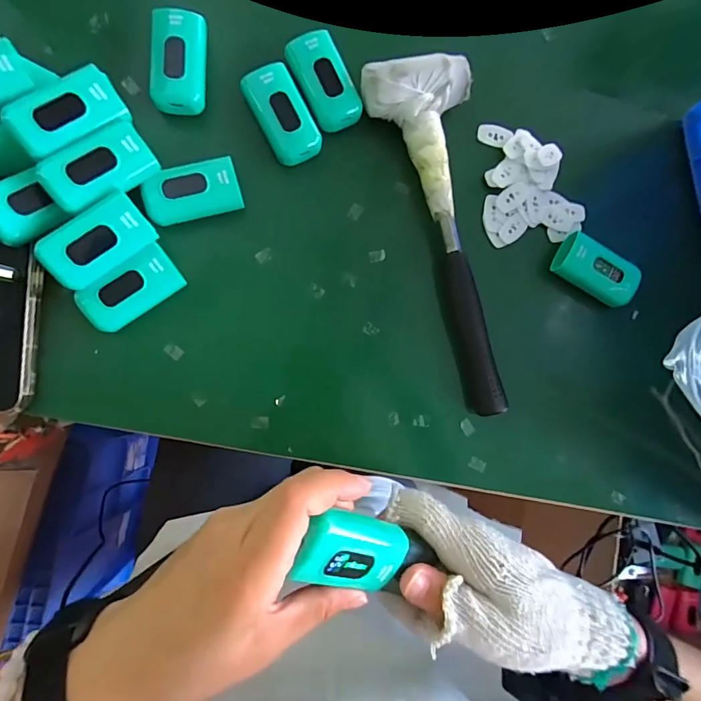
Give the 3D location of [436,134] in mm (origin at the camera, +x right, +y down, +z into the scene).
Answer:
(64, -161, 319)

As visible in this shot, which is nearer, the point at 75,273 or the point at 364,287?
the point at 75,273

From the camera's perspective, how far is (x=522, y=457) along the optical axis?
45.8 cm

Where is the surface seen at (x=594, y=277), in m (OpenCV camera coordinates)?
(0.191, -0.057, 0.336)

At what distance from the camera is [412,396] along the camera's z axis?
1.098ft

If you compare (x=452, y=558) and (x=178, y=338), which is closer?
(x=452, y=558)

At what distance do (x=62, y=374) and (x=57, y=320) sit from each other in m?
0.037

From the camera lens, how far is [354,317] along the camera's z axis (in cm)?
33.1

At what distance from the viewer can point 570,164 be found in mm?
508

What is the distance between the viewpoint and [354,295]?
13.03 inches

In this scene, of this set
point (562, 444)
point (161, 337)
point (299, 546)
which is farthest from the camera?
point (562, 444)

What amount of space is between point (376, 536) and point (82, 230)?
24.9 cm

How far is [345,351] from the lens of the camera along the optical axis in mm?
329

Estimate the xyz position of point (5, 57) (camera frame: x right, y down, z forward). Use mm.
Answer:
(-208, -176, 258)

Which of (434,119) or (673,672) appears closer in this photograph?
(673,672)

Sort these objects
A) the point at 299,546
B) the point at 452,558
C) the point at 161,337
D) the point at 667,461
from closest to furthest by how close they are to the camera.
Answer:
the point at 299,546 < the point at 452,558 < the point at 161,337 < the point at 667,461

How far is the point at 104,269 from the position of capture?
27.7 centimetres

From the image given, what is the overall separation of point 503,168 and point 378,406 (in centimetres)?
21.7

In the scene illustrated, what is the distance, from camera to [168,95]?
0.305m

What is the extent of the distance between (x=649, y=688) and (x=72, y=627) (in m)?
0.304

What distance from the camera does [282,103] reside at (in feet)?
1.014

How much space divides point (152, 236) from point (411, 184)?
0.194m

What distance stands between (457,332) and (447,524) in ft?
0.488
